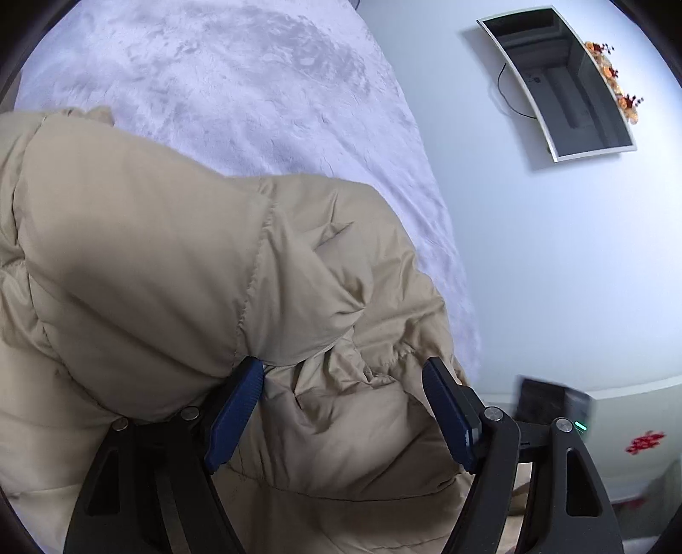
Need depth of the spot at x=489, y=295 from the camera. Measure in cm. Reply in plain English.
I'd say 110.1 cm.
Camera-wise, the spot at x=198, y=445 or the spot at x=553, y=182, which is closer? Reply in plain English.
The spot at x=198, y=445 is in front.
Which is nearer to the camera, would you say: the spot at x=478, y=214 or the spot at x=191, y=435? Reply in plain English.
The spot at x=191, y=435, by the look of it.
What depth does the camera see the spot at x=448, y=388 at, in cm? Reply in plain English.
9.2 cm or so.
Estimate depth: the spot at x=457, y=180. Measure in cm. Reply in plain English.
About 101.9 cm from the camera.
